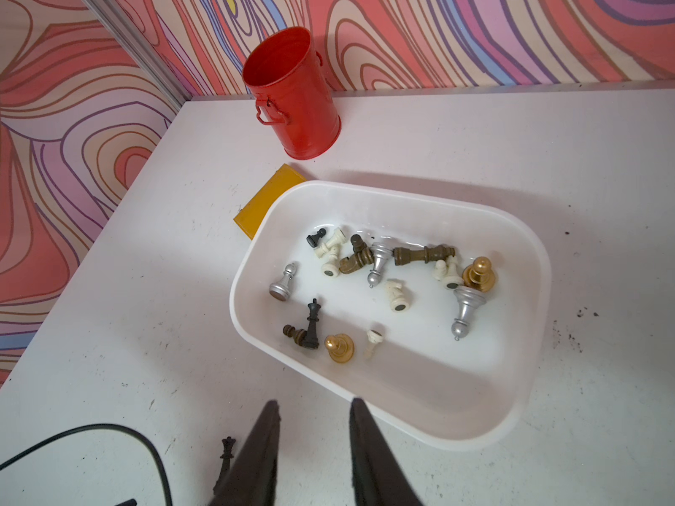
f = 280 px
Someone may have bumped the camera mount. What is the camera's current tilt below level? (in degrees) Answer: approx. 58 deg
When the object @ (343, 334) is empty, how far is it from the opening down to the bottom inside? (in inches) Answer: approx. 2.6 inches
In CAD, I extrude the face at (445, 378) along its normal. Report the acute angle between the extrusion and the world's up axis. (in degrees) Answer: approx. 1 deg
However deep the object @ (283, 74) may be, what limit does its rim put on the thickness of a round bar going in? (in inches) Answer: approx. 3.6 inches
